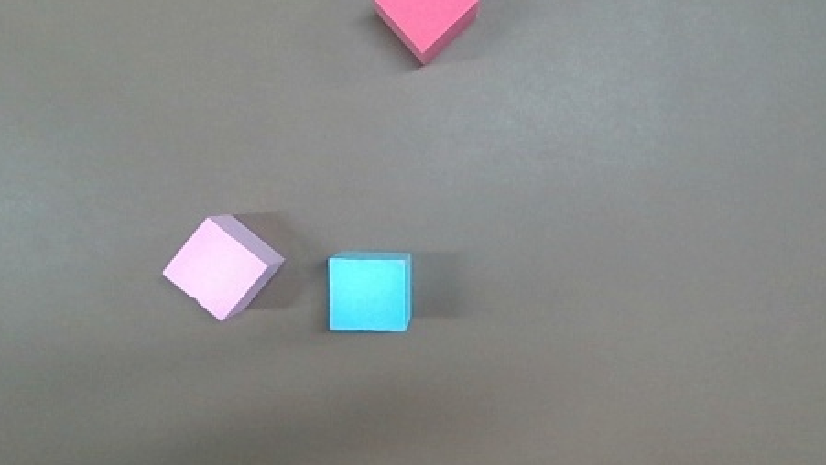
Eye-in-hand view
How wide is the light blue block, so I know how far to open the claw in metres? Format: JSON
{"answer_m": 0.067}
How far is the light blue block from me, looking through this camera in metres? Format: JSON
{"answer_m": 0.567}
